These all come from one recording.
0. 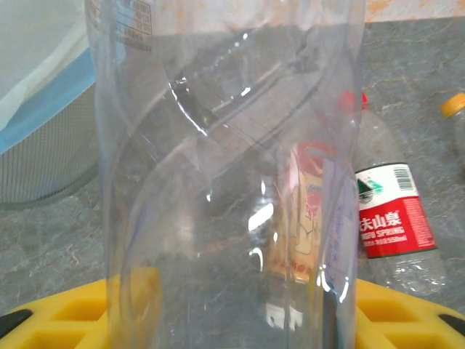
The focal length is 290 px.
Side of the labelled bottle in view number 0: right.
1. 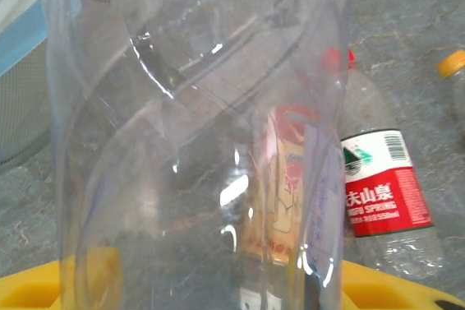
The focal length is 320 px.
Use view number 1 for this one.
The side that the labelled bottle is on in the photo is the right.
